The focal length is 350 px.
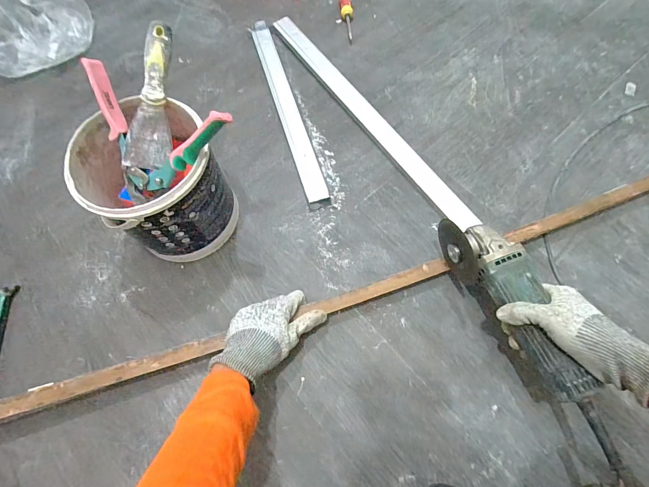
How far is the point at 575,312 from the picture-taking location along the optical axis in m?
0.406

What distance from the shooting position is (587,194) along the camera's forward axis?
643 millimetres

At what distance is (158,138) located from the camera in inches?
18.64

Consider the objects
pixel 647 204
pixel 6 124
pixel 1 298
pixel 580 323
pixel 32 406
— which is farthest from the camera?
pixel 6 124

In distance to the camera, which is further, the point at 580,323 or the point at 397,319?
the point at 397,319

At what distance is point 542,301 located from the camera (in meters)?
0.446

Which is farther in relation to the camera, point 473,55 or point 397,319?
point 473,55

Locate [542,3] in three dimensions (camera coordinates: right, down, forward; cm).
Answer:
(51.5, -56.8, 83.2)

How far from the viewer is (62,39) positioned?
0.719 metres

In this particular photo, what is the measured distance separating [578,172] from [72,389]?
90.8cm

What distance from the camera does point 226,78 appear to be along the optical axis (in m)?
0.753

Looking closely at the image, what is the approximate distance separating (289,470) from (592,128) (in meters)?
0.811

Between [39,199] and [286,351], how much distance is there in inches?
21.27

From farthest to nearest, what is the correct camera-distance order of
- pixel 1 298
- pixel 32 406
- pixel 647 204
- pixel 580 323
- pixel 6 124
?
pixel 6 124
pixel 647 204
pixel 1 298
pixel 32 406
pixel 580 323

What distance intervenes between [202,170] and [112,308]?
296mm

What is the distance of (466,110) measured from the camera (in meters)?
0.715

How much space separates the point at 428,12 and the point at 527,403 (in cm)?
83.7

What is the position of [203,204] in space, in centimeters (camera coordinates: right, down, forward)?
(-16.9, -5.5, 49.1)

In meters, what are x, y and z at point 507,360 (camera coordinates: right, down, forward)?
(0.279, 0.178, 0.534)

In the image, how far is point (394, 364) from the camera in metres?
0.535

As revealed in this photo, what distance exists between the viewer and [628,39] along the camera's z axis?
789 mm

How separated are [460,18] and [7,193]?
100.5 cm

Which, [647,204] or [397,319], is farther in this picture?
[647,204]
